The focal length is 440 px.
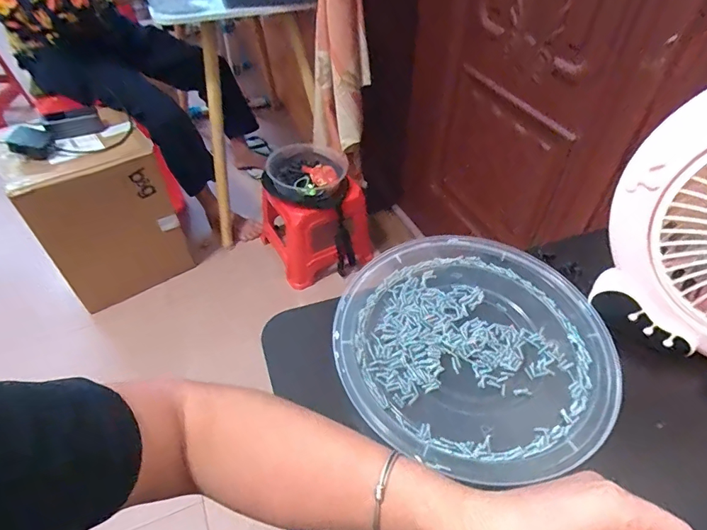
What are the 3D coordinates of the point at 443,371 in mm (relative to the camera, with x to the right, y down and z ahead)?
(76, 90, 371)

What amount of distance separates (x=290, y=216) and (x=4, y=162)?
1003 mm

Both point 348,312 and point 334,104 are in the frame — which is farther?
point 334,104

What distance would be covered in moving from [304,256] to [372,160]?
0.755 meters

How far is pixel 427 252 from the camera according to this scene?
0.455 m

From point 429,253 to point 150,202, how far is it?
47.11 inches

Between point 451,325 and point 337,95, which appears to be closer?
point 451,325

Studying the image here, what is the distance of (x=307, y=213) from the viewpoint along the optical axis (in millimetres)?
1263

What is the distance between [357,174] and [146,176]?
0.665 m

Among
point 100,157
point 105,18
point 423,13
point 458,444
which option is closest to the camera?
point 458,444

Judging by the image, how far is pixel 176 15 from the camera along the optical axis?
124.1 cm

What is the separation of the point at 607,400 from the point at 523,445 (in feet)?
0.266

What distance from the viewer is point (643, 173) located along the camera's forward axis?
344 millimetres

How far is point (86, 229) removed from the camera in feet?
5.025

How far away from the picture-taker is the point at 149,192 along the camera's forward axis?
134.3cm

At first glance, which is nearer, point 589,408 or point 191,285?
point 589,408

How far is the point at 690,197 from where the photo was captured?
336mm

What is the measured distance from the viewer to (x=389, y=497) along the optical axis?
0.257 m

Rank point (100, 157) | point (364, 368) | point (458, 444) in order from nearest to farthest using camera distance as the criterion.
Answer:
point (458, 444) < point (364, 368) < point (100, 157)

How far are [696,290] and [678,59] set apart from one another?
0.297 meters

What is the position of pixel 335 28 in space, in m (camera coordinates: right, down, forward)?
(-0.054, -0.709, 1.319)

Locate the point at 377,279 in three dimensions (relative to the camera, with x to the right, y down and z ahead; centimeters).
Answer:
(2.3, 1.4, 43.5)

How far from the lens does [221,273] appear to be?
5.091 ft
